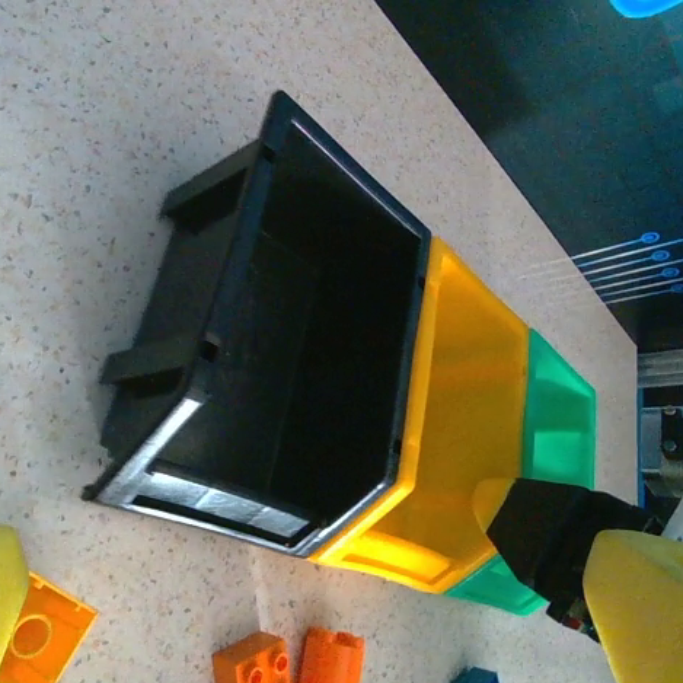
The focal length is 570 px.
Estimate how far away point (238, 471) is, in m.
0.289
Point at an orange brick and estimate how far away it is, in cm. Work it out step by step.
Position in the image: (252, 669)
Endpoints: (213, 665), (289, 665)
Size in pixels = 289 - 213 = 76 px
Actual size ≈ 3.7 cm
Depth = focal length · actual size / size in pixels = 570 · 3.7 / 76 = 27.8 cm
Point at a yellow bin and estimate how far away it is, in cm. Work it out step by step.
Position in the image: (439, 532)
Endpoints: (393, 580), (500, 300)
Size in pixels = √((500 - 393)² + (580 - 300)²) = 300 px
Actual size ≈ 17.2 cm
Depth = focal length · actual size / size in pixels = 570 · 17.2 / 300 = 32.7 cm
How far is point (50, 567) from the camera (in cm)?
22.6
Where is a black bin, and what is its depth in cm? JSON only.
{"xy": [258, 411], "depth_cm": 30.4}
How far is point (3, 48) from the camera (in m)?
0.241
